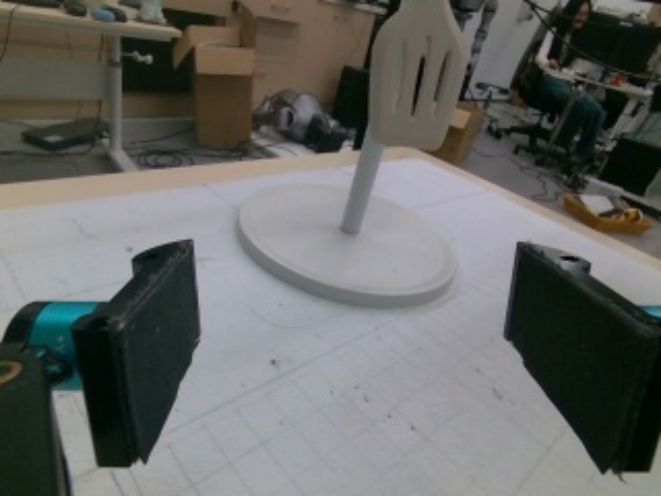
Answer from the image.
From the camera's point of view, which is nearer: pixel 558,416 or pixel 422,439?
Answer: pixel 422,439
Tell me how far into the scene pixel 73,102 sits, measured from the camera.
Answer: roughly 2227 millimeters
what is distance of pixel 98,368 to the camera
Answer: roughly 64 millimeters
